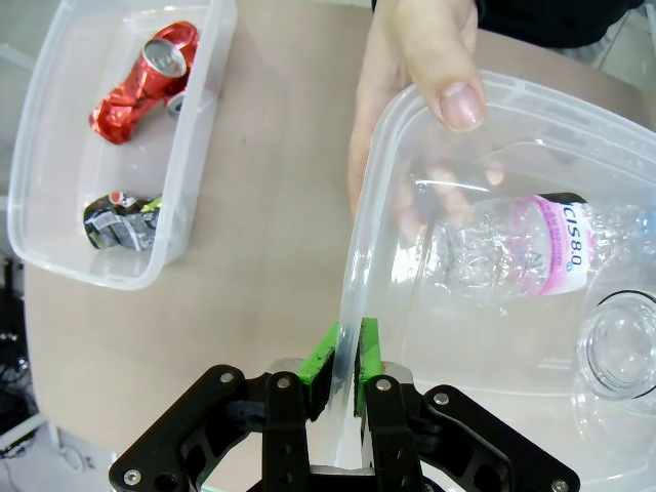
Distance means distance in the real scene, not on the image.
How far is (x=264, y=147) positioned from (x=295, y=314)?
17.1 cm

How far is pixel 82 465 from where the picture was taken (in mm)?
1428

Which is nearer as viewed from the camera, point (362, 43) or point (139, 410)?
point (362, 43)

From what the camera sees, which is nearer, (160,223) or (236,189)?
(160,223)

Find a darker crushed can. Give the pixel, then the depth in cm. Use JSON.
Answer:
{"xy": [118, 220], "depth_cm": 33.7}

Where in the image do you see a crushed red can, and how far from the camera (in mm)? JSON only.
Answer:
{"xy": [144, 82], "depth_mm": 296}

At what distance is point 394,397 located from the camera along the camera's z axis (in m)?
0.099

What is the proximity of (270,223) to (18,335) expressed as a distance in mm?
1568

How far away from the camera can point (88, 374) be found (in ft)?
1.312

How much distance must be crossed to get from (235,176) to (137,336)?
218mm

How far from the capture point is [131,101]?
1.023ft

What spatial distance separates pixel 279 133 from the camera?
35.7cm

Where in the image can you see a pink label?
(560, 246)

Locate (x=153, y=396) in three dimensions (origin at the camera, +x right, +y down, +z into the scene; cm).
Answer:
(-21.2, 17.5, 39.2)

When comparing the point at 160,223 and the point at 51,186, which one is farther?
the point at 51,186

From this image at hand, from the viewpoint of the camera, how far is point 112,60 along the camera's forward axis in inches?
14.37

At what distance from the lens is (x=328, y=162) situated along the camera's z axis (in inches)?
13.98

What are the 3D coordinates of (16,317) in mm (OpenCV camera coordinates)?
(-1362, 288, 1196)

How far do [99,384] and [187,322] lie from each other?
0.574 ft

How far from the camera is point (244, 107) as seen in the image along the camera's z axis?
0.357 meters
